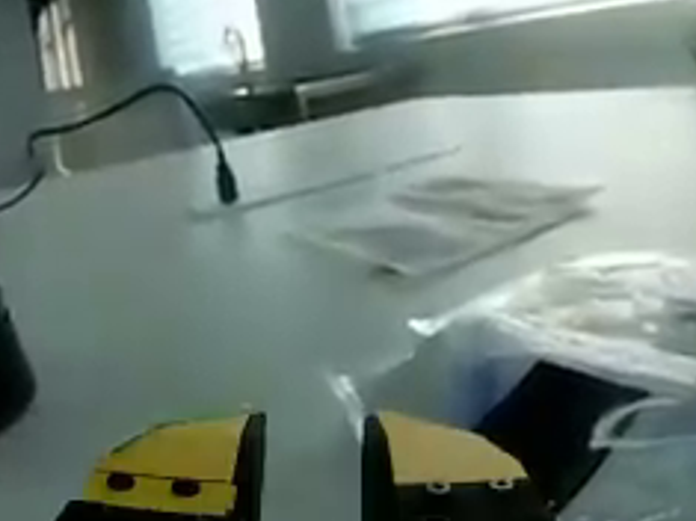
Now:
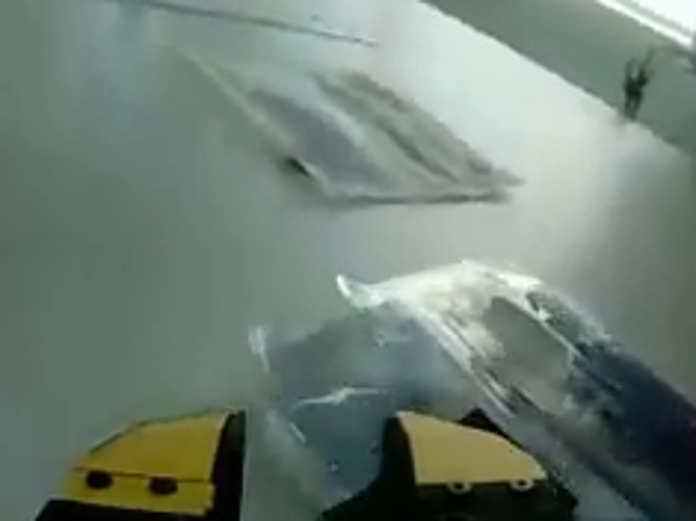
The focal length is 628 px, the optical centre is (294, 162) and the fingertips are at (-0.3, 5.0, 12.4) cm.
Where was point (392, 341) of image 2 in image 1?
[463, 348]
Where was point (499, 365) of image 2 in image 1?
[575, 328]
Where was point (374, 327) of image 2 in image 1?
[445, 343]
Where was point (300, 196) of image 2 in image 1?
[392, 289]
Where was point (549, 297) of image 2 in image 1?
[619, 261]
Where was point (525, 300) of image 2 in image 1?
[595, 272]
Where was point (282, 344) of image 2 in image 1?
[367, 381]
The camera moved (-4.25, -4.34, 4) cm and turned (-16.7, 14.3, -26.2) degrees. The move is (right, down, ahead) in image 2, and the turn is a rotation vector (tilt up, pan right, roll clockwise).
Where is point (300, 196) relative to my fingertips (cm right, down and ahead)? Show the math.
Same point in image 1: (392, 289)
Lens distortion: small
Corrected for the turn = (392, 289) rotated by (16.7, -14.3, 26.2) degrees = (215, 104)
Disparity in y = 104 - 196 = -92 px
Pixels from centre = 104 - 162 = -58 px
Depth = (focal length × move down - pixels from centre × move ahead) / disparity = (628 × (-4.34) - (-58) × 4) / (-92) = (-2725.52 - (-232)) / (-92) = -2493.52 / (-92) = 27.1 cm
Right of the camera = (x - centre x) × depth / focal length = (300 - 294) × 27.1 / 628 = 0.3 cm
Down from the camera = (y - centre y) × depth / focal length = (196 - 162) × 27.1 / 628 = 1.5 cm
From the fingertips = (right, down, depth) - fingertips = (0.3, 1.5, 27.1) - (-0.3, 5.0, 12.4) = (0.6, -3.5, 14.7) cm
Between the fingers? no
